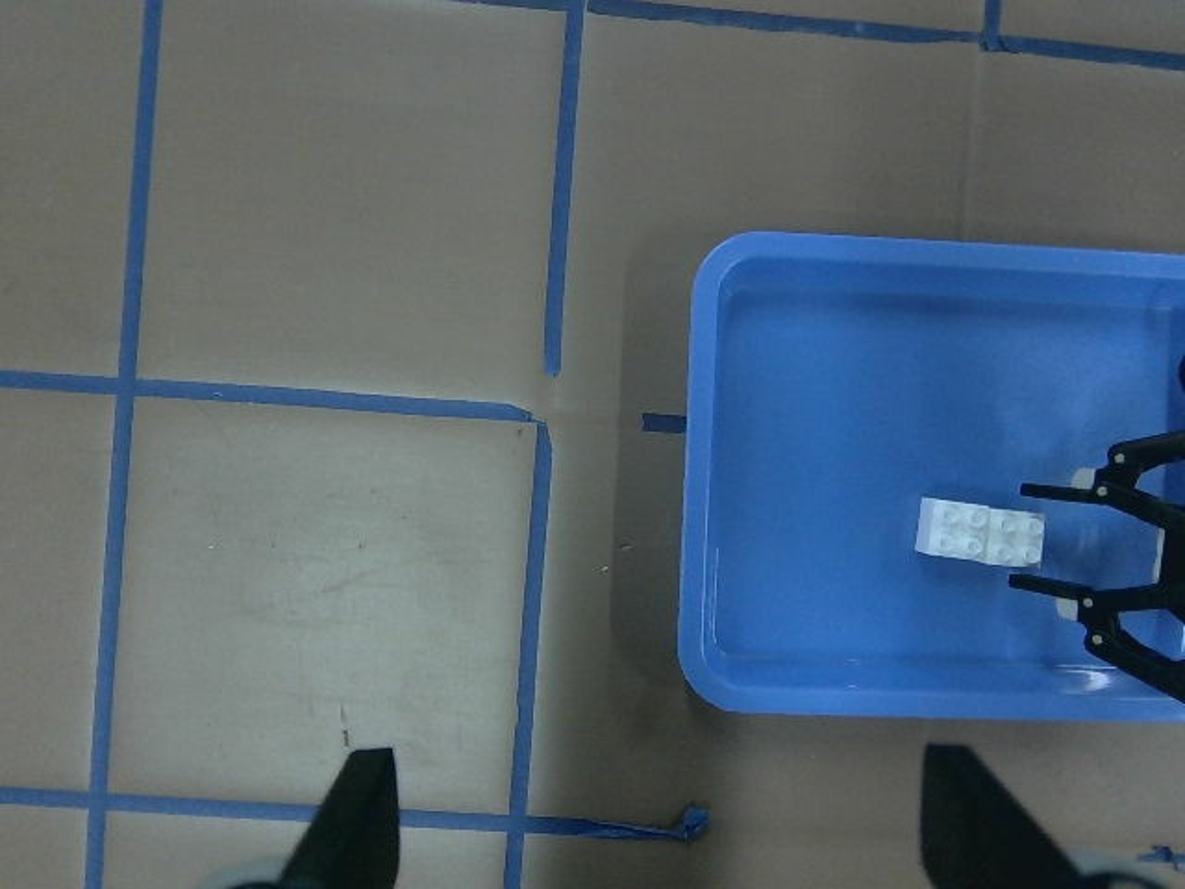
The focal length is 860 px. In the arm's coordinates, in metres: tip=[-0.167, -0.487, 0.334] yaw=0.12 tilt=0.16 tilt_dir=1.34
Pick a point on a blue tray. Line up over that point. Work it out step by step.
Blue tray: at (874, 375)
Spot straight below the gripper: (593, 565)
Offset right in the image: about 0.170 m
Offset up in the image: about 0.109 m
Image right, in the arm's axes = (cos(yaw), sin(yaw)) = (cos(0.12), sin(0.12)) = (0.993, 0.120)
Image up, in the arm's axes = (-sin(yaw), cos(yaw)) = (-0.120, 0.993)
Move = offset right * image right + offset up * image up = 0.170 * (0.993, 0.120) + 0.109 * (-0.120, 0.993) = (0.156, 0.129) m
Target = tip + move = (-0.167, -0.487) + (0.156, 0.129) = (-0.011, -0.358) m
Distance to move = sqrt(0.156^2 + 0.129^2) = 0.202 m
Already lined up (within 0.02 m)? 0.202 >= 0.02, so no
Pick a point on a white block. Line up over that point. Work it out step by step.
White block: at (972, 532)
Spot straight below the gripper: (593, 565)
Offset right in the image: about 0.218 m
Offset up in the image: about 0.015 m
Image right, in the arm's axes = (cos(yaw), sin(yaw)) = (cos(0.12), sin(0.12)) = (0.993, 0.120)
Image up, in the arm's axes = (-sin(yaw), cos(yaw)) = (-0.120, 0.993)
Move = offset right * image right + offset up * image up = 0.218 * (0.993, 0.120) + 0.015 * (-0.120, 0.993) = (0.215, 0.041) m
Target = tip + move = (-0.167, -0.487) + (0.215, 0.041) = (0.048, -0.446) m
Distance to move = sqrt(0.215^2 + 0.041^2) = 0.219 m
Already lined up (within 0.02 m)? 0.219 >= 0.02, so no
